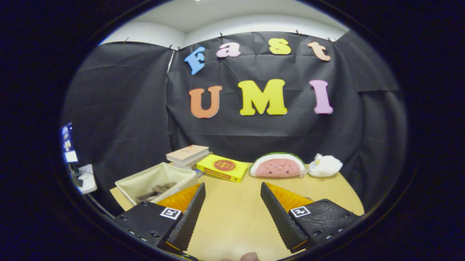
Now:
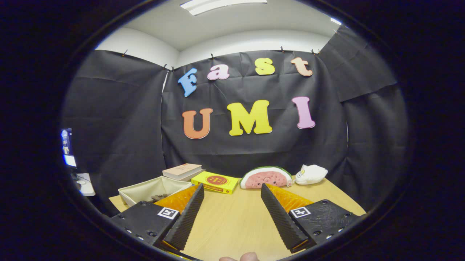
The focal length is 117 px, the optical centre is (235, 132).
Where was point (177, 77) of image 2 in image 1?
[183, 56]
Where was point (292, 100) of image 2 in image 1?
[310, 82]
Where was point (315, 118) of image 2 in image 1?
[332, 104]
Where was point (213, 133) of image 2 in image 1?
[223, 112]
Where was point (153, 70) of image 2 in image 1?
[158, 52]
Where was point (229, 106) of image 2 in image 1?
[240, 84]
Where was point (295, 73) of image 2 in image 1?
[313, 56]
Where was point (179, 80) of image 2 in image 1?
[186, 59]
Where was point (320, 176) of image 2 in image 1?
[335, 169]
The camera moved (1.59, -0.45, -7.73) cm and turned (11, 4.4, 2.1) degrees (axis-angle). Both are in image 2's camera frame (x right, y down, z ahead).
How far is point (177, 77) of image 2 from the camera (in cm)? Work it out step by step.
Match in image 1: (183, 56)
Lens distortion: too large to triangulate
Estimated depth ≈ 112.8 cm
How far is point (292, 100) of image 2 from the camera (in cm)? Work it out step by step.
Match in image 1: (310, 82)
Lens distortion: too large to triangulate
Estimated depth ≈ 85.1 cm
